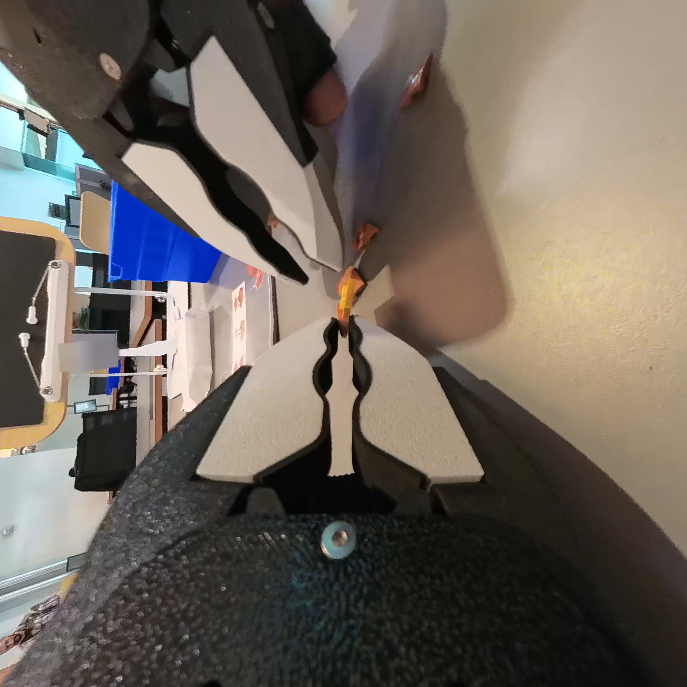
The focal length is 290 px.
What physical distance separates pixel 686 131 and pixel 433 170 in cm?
7.5

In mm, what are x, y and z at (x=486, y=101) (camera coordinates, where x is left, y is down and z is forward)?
(-55, -93, 111)

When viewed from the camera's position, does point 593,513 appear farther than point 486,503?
Yes

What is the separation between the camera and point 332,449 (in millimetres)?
171

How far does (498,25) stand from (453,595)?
0.573ft

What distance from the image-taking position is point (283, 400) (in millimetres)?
82

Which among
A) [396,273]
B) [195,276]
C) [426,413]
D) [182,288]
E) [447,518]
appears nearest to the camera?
[447,518]

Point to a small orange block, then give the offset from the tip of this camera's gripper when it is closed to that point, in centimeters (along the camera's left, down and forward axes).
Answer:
[344,322], offset (-0.1, 0.2, -1.6)

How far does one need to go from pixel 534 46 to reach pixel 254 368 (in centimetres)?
14.5

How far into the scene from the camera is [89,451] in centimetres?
217.2

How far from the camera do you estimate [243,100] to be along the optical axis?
9.4cm

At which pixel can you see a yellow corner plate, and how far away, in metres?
(346, 297), 0.124 metres

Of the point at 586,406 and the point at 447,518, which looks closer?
the point at 447,518

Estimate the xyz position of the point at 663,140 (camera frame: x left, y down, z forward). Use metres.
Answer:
(-0.083, -0.053, 0.075)

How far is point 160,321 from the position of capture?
4.995 feet

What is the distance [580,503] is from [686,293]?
63mm

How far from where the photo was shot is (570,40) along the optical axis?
3.57 inches

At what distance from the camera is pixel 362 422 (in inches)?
2.95

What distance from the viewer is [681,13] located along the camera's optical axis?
7.3 centimetres
